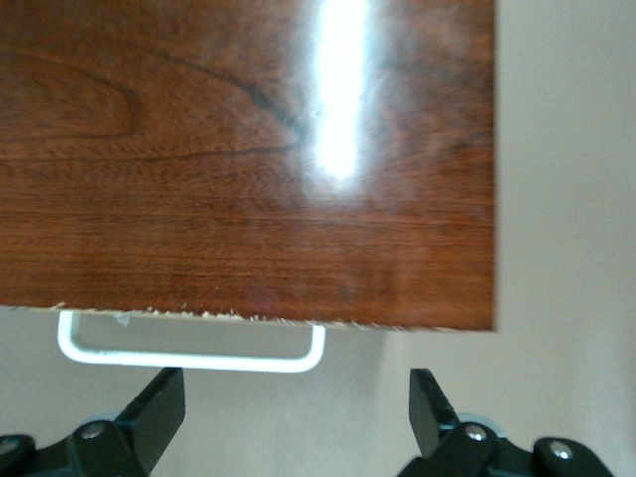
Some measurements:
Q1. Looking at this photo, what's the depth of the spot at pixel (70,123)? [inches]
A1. 7.8 in

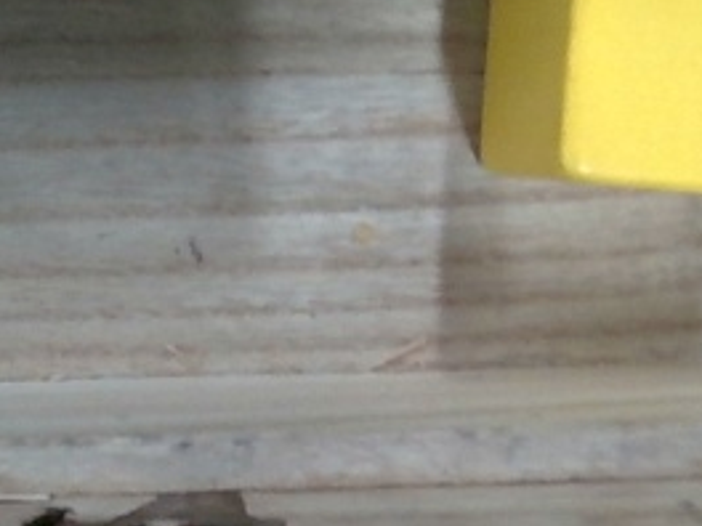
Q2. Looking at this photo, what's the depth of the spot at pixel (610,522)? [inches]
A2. 4.9 in

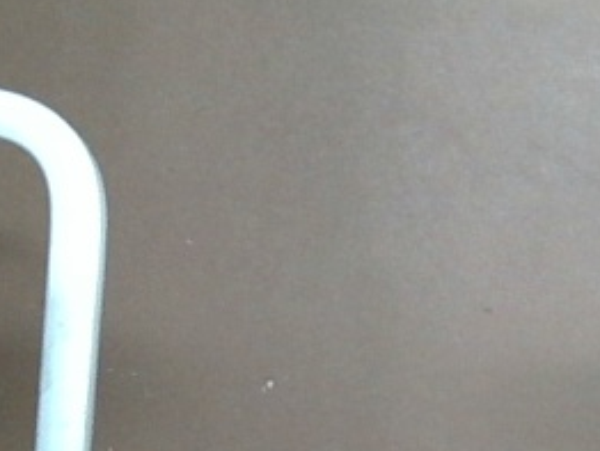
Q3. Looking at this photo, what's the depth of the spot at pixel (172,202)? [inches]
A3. 11.3 in

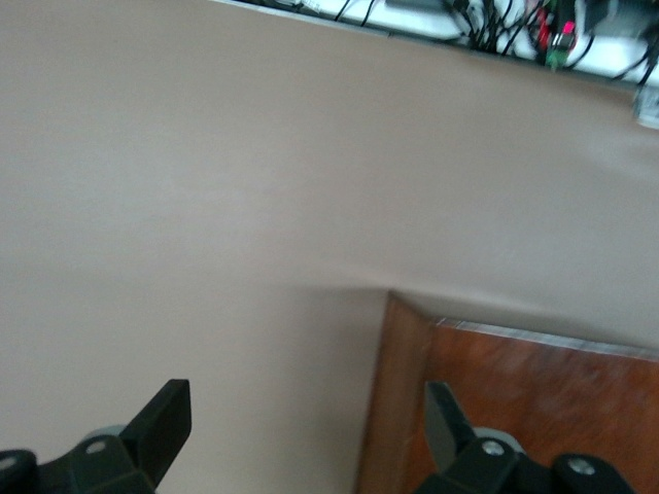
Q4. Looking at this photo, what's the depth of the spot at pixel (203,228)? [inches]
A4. 22.0 in

